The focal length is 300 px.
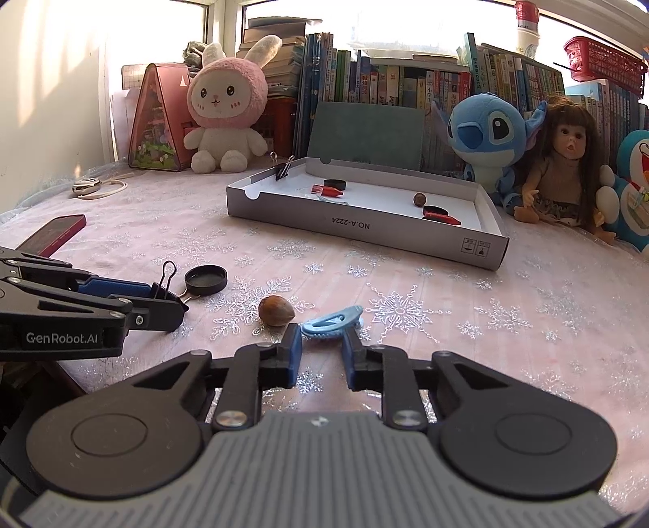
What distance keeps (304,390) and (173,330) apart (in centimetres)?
9.4

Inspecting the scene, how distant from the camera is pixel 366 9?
0.64 metres

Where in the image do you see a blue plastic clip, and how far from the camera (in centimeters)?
(333,323), 16.8 centimeters

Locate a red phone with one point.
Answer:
(53, 234)

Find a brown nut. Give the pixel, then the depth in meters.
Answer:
[277,311], 0.180 meters

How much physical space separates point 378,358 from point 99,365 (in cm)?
16.6

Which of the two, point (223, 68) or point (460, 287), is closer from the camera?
point (460, 287)

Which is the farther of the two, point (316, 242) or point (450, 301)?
point (316, 242)

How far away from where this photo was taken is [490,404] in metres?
0.06

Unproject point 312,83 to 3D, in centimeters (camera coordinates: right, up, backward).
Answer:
(-2.0, 36.8, -56.2)

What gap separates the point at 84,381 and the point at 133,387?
0.12m

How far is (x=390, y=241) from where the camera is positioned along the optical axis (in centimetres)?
28.2

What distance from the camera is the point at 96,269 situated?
23.0cm

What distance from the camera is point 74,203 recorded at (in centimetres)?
40.2

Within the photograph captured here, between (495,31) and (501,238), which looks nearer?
(501,238)

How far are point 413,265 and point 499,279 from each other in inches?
3.39

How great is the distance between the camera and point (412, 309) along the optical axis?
0.21 m

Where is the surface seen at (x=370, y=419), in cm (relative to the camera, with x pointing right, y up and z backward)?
(1.0, -3.4, -5.6)

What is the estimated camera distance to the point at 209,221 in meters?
0.33

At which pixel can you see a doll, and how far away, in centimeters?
(568, 163), 36.2 centimeters

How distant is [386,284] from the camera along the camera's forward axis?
232 millimetres
